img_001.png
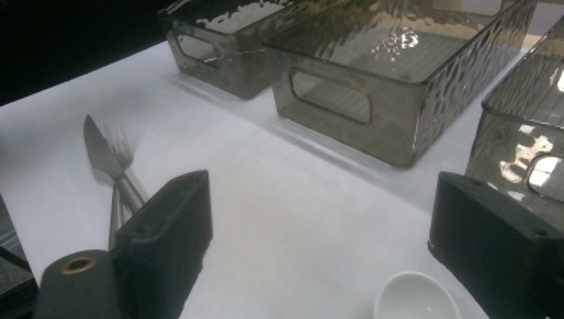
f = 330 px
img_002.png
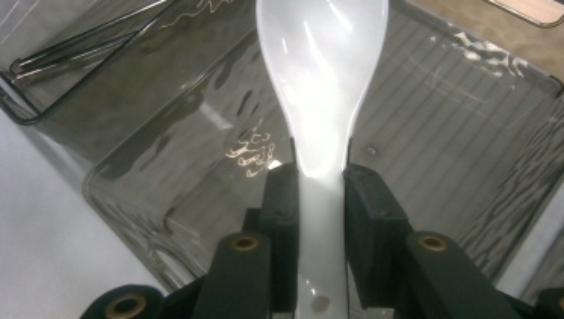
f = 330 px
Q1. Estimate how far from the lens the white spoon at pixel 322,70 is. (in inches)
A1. ~3.5 in

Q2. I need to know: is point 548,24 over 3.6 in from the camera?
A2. yes

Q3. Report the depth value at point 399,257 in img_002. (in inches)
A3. ~2.7 in

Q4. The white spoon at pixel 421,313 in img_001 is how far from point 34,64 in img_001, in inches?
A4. ~41.5 in

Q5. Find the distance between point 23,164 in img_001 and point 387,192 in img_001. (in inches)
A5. ~14.2 in

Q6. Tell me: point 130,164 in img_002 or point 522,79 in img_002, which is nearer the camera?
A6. point 130,164 in img_002

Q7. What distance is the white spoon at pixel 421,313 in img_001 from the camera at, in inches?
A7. ~6.5 in

